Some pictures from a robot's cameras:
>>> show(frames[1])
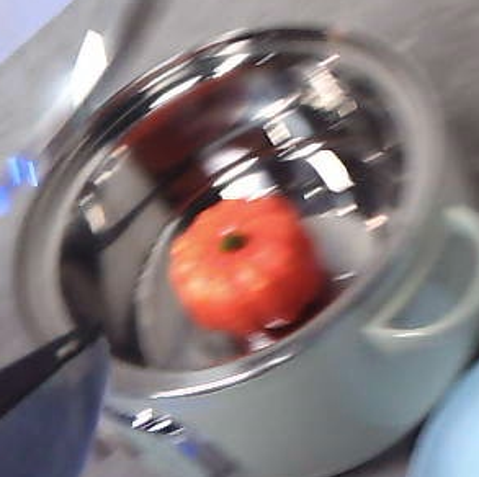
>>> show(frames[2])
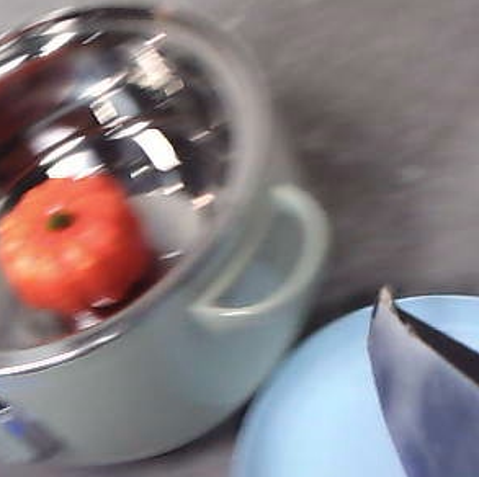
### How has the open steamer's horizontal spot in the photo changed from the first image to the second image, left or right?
Left.

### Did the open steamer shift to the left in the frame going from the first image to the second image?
Yes.

